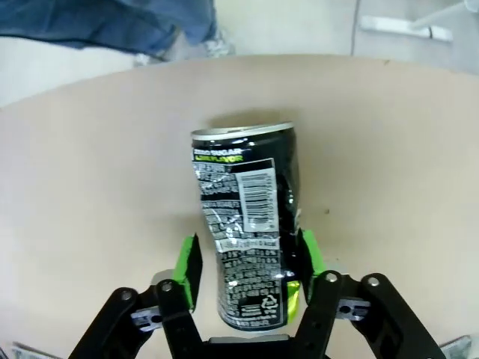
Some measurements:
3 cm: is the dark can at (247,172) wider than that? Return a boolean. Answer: True
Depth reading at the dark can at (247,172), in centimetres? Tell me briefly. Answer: About 12.4 cm from the camera.
